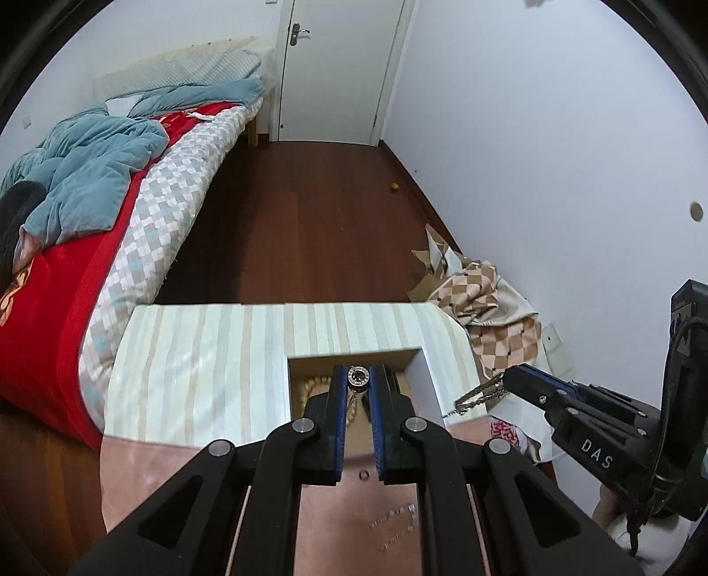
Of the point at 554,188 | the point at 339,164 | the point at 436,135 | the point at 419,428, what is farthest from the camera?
the point at 339,164

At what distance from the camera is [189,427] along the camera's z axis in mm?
278

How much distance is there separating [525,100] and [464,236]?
0.71m

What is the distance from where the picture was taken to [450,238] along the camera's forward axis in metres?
1.30

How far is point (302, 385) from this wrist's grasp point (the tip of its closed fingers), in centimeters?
24.1

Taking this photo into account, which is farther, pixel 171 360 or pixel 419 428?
pixel 171 360

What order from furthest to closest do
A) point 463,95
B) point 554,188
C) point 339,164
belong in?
point 339,164 > point 463,95 > point 554,188

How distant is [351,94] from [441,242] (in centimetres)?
160.6

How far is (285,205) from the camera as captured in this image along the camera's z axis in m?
1.34

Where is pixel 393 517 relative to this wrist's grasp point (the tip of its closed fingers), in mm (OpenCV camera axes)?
(46, 236, 127)

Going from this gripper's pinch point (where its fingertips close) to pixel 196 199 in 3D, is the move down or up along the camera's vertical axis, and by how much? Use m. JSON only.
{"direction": "up", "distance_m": 0.308}

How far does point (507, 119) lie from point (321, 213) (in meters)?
1.00

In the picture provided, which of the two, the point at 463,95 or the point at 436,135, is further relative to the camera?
the point at 436,135

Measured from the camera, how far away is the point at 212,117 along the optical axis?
0.90m

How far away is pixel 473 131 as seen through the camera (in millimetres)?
978

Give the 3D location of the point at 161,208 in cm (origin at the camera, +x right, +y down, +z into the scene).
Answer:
(-46.6, -22.0, 49.9)

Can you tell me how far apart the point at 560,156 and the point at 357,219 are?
3.304ft

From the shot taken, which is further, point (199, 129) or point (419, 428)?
point (199, 129)

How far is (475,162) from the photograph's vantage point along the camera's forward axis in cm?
102.3

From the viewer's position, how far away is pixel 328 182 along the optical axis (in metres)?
1.56

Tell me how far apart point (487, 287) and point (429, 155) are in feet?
3.38

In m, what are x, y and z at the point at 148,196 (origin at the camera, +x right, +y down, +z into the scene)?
(-0.520, -0.259, 0.492)

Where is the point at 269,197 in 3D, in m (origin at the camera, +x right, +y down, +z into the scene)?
(-0.476, -0.563, 1.363)

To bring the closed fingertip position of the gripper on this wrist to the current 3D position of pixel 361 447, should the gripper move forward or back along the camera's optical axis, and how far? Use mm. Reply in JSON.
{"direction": "forward", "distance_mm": 182}

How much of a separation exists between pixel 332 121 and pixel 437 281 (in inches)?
69.67

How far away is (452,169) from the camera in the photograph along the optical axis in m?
1.20

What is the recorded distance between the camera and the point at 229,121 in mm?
942
